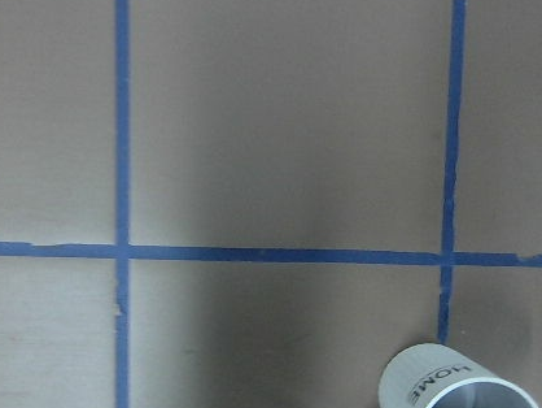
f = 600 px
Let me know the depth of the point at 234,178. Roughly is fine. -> 46 cm.
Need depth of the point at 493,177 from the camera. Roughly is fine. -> 48 cm.
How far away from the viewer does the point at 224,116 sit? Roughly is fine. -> 46 cm.
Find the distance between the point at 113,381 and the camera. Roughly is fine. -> 46 cm.
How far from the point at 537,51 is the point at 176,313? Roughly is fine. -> 35 cm.
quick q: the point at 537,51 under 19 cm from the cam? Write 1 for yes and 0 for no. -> 0
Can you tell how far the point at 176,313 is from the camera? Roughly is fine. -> 46 cm.
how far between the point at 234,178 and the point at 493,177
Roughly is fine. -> 20 cm.
